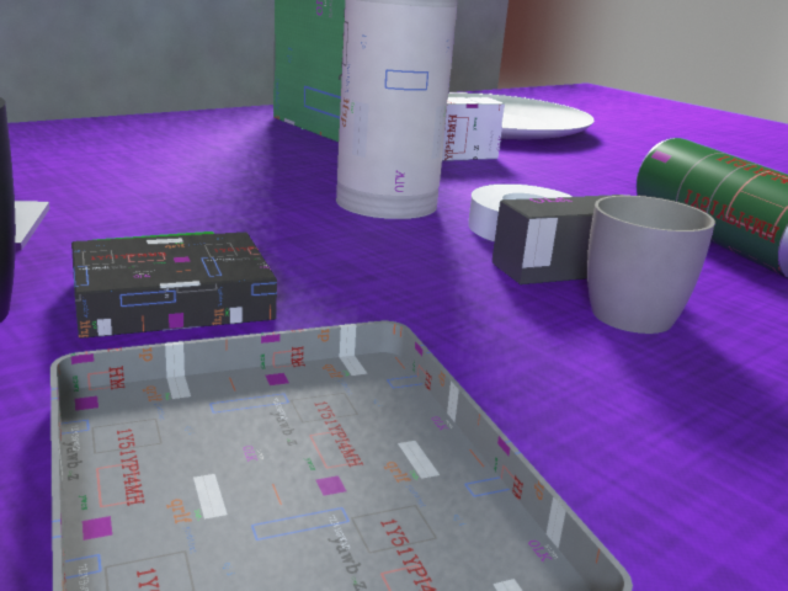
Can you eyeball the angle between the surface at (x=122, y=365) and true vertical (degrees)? 0°
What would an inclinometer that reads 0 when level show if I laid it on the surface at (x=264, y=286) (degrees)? 88°
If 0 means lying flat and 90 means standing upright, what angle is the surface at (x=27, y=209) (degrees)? 0°
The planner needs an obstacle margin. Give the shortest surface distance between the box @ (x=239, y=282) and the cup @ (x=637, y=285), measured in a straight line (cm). 14.5 centimeters
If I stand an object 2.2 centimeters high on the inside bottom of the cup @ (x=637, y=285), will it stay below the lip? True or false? true
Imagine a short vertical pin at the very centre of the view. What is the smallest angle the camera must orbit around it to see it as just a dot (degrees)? 67°
